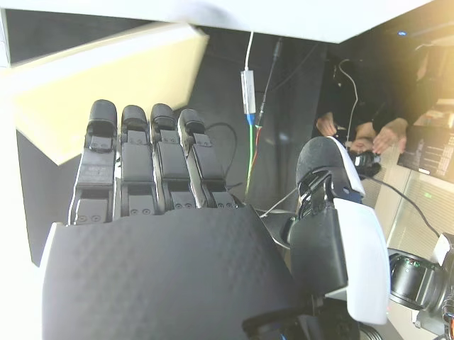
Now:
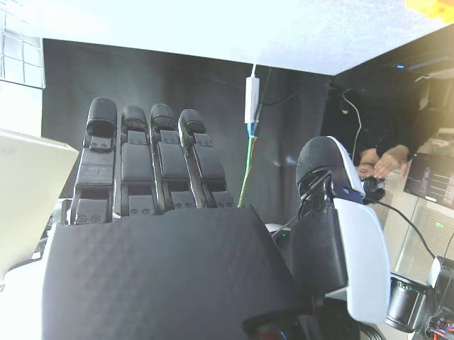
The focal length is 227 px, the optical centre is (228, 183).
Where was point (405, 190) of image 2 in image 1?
[398, 163]
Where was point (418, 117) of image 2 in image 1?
[416, 89]
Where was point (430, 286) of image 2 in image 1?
[437, 263]
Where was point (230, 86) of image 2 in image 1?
[221, 58]
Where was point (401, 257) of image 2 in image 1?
[393, 229]
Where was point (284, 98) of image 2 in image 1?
[280, 70]
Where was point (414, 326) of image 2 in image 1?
[422, 302]
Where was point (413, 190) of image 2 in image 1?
[406, 163]
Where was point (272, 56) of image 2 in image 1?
[273, 20]
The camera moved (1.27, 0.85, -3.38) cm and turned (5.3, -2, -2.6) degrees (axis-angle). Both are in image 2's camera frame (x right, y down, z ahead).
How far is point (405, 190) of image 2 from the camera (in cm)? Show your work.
Match in image 1: (398, 163)
Lens distortion: too large to triangulate
Estimated depth: about 167.3 cm
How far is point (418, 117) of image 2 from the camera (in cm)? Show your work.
Match in image 1: (416, 89)
Lens distortion: too large to triangulate
Estimated depth: about 97.5 cm
